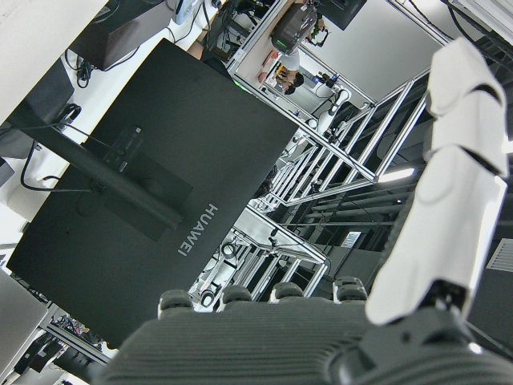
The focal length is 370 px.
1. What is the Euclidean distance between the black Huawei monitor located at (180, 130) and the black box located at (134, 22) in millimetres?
approx. 196 mm
